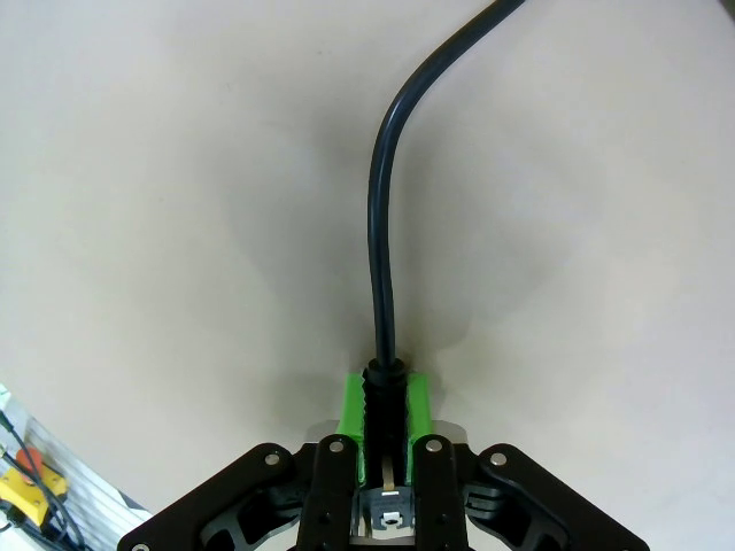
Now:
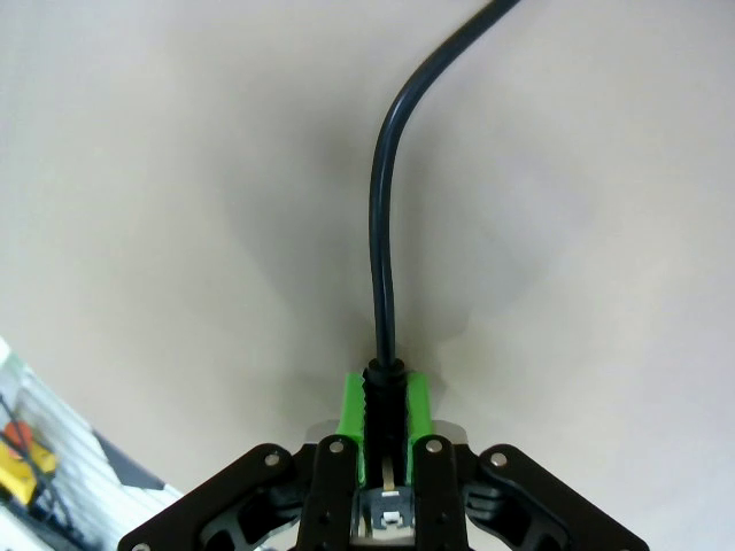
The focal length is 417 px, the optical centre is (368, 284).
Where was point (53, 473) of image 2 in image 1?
[64, 495]
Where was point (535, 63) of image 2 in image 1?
[471, 133]
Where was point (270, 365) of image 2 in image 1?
[237, 423]
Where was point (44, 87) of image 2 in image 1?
[18, 169]
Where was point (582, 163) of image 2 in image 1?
[525, 232]
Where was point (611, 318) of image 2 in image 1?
[562, 378]
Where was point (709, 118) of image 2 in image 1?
[673, 166]
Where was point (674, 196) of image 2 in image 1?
[631, 255]
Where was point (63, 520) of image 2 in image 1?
[75, 539]
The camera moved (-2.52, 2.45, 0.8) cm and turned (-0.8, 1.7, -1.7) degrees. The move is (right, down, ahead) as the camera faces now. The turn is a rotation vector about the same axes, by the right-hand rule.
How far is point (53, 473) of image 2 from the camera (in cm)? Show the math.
Same point in image 1: (64, 495)
Lens distortion: too large to triangulate
Depth by eye ≈ 40.1 cm
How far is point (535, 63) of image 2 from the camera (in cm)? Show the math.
Same point in image 1: (471, 133)
Lens distortion: too large to triangulate
Depth by eye ≈ 11.9 cm
